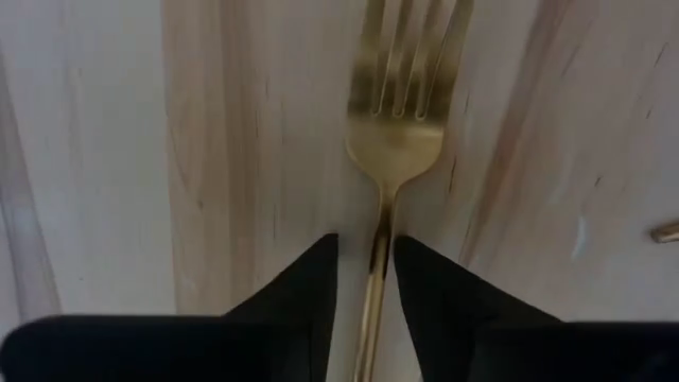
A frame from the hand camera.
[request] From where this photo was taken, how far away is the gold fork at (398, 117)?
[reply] 92 millimetres.
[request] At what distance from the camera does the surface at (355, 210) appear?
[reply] 105 millimetres.
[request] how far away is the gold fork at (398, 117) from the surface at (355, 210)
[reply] 31 millimetres.
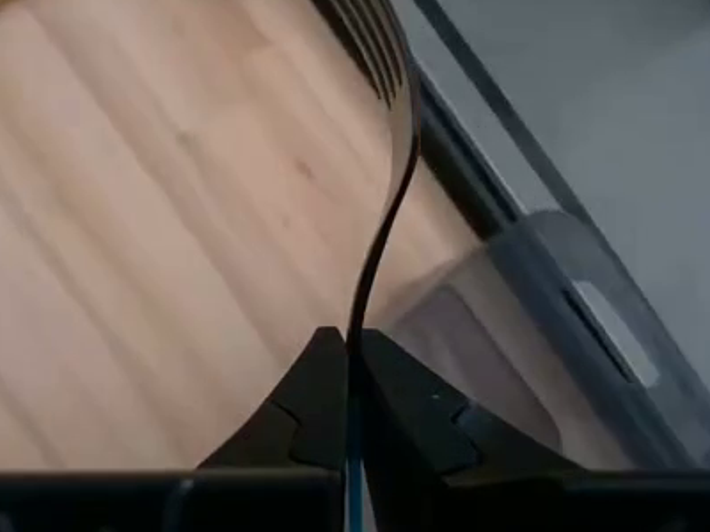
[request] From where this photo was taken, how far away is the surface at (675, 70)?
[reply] 1925 millimetres.
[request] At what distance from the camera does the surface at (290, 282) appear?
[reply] 264 millimetres.
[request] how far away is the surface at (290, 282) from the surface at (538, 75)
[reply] 1567 millimetres.
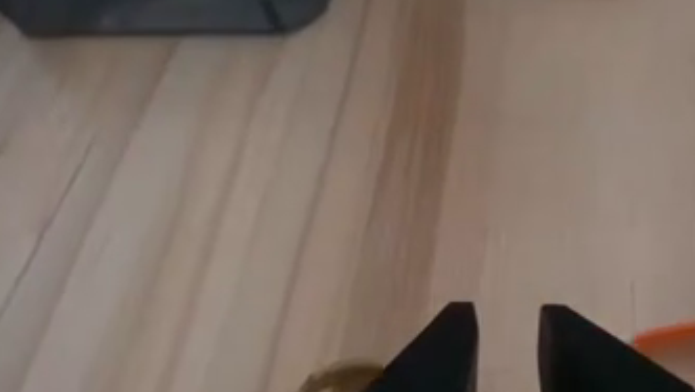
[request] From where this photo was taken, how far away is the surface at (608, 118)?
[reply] 253 millimetres.
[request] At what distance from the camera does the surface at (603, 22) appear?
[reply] 282 millimetres.
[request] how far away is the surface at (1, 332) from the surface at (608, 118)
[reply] 245 millimetres.
